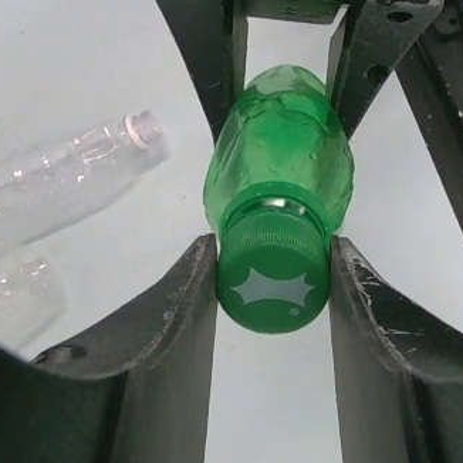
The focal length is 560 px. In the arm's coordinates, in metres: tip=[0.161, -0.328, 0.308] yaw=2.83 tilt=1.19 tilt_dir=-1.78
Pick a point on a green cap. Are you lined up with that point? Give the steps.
Green cap: at (274, 263)
Going straight down, the gripper lands at: (274, 251)
Gap right in the picture ≈ 0.002 m
Gap up in the picture ≈ -0.004 m
Picture right, in the arm's axes = (cos(yaw), sin(yaw)) = (cos(2.83), sin(2.83)) = (-0.952, 0.307)
Picture up, in the arm's axes = (-sin(yaw), cos(yaw)) = (-0.307, -0.952)
Move = gap right × picture right + gap up × picture up = 0.002 × (-0.952, 0.307) + (-0.004) × (-0.307, -0.952) = (-0.001, 0.004) m
Target = tip + move = (0.161, -0.328) + (-0.001, 0.004) = (0.160, -0.324) m
Length of the move = √((-0.001)² + 0.004²) = 0.004 m
Lined up (within 0.02 m)? 0.004 < 0.02, so yes
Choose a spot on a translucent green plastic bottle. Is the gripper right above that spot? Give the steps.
Translucent green plastic bottle: at (279, 185)
Going straight down, the gripper lands at: (274, 251)
Gap right in the picture ≈ 0.000 m
Gap up in the picture ≈ 0.019 m
Picture right, in the arm's axes = (cos(yaw), sin(yaw)) = (cos(2.83), sin(2.83)) = (-0.952, 0.307)
Picture up, in the arm's axes = (-sin(yaw), cos(yaw)) = (-0.307, -0.952)
Move = gap right × picture right + gap up × picture up = 0.000 × (-0.952, 0.307) + 0.019 × (-0.307, -0.952) = (-0.006, -0.018) m
Target = tip + move = (0.161, -0.328) + (-0.006, -0.018) = (0.155, -0.346) m
Length of the move = √((-0.006)² + (-0.018)²) = 0.019 m
Lined up (within 0.02 m)? 0.019 < 0.02, so yes
